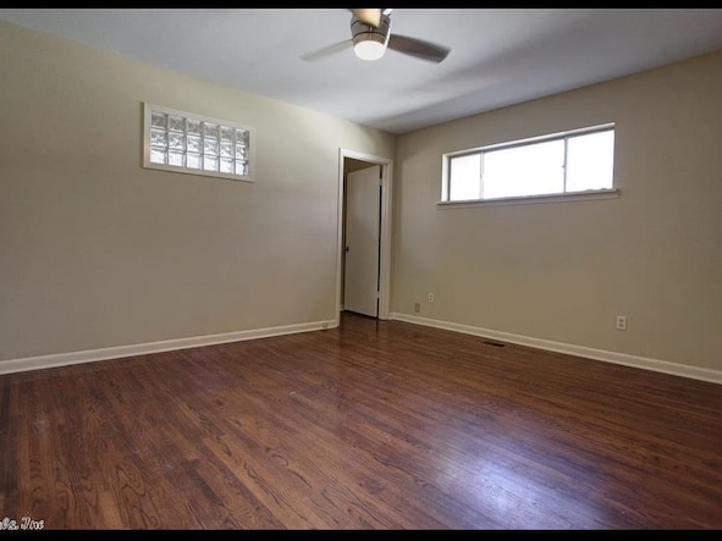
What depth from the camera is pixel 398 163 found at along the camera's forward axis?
518 cm

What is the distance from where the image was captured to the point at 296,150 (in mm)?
4191

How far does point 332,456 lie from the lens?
1.73 meters

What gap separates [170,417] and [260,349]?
1453 millimetres

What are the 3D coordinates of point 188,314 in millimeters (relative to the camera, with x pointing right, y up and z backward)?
(-1613, -410, -3534)

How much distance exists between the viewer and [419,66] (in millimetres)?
3144

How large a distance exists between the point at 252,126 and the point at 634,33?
3.21 metres

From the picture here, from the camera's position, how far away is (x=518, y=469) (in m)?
1.66

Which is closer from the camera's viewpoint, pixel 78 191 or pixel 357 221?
pixel 78 191

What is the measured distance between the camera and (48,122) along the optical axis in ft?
9.13

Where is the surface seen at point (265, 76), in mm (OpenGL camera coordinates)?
(-858, 1747, -3402)

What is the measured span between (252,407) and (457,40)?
2.83m

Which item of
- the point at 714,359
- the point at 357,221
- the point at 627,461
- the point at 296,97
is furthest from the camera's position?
the point at 357,221

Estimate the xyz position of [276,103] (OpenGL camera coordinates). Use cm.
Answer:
(-89, 177, -400)

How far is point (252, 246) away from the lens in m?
3.91

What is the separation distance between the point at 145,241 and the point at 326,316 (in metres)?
2.12

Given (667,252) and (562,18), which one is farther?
(667,252)

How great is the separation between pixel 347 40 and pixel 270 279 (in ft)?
7.91

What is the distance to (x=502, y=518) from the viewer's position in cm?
134

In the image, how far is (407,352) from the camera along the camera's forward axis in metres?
3.55

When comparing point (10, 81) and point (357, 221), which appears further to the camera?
point (357, 221)

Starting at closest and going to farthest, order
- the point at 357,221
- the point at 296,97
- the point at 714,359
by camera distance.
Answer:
1. the point at 714,359
2. the point at 296,97
3. the point at 357,221

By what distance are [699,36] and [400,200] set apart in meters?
3.18
